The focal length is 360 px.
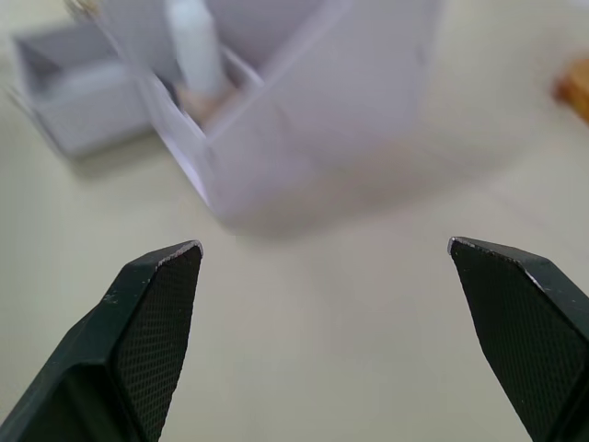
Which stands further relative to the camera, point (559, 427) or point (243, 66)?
point (243, 66)

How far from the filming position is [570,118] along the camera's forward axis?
32.8 centimetres

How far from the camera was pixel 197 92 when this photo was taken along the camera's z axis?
225 millimetres

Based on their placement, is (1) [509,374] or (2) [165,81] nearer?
(1) [509,374]

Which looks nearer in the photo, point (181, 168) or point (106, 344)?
point (106, 344)

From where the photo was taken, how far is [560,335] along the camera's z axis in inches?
2.38

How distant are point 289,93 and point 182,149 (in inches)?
3.98

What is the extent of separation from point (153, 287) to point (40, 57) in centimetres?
39.9

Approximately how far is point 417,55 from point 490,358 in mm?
241

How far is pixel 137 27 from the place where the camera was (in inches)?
10.01

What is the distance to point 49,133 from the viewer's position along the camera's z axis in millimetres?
283

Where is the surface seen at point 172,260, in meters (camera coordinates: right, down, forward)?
(-0.027, 0.010, 0.080)

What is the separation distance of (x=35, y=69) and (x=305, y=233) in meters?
0.305

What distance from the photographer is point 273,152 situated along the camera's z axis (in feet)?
0.808

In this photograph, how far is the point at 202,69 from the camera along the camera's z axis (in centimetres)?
21.5

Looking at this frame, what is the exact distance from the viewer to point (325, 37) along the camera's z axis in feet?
0.686

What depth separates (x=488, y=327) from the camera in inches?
3.27

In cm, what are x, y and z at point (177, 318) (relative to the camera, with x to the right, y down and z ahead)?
(-2.6, 2.3, 8.0)

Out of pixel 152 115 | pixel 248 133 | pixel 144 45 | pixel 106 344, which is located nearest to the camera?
pixel 106 344

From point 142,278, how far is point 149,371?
17 millimetres

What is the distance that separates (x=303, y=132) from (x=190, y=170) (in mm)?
92

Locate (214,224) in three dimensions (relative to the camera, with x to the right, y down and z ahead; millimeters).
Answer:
(-57, 6, 257)

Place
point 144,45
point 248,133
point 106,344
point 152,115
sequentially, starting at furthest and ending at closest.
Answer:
point 152,115 > point 144,45 > point 248,133 > point 106,344
